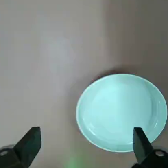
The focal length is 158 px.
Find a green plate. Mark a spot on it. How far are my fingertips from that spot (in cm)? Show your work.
Where the fingertips would meet: at (87, 129), depth ~ 15.6 cm
Green plate: at (121, 112), depth ~ 35.5 cm
Forward = object depth - fingertip depth = 35.5 - 15.6 = 19.9 cm
Right of the fingertips ~ 6.6 cm
Down from the fingertips ~ 2.5 cm
Distance = sqrt(forward**2 + right**2 + down**2) = sqrt(19.9**2 + 6.6**2 + 2.5**2) = 21.1 cm
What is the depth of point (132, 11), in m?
0.28
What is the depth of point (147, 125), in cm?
36.1
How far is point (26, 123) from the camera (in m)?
0.38
